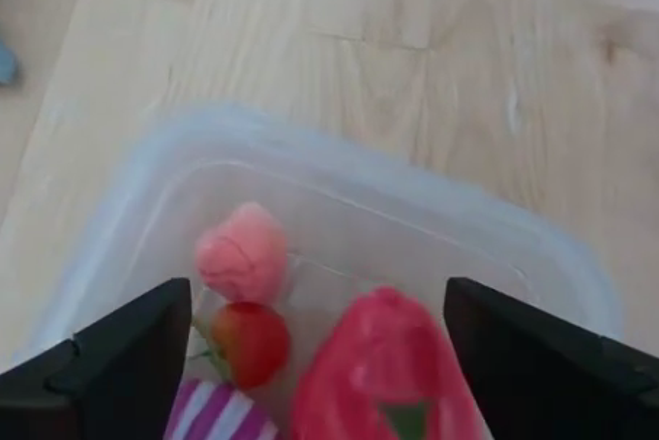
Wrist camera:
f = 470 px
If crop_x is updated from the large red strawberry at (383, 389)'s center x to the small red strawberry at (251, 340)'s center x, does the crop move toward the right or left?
left
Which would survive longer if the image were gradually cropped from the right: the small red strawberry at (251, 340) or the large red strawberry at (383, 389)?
the small red strawberry
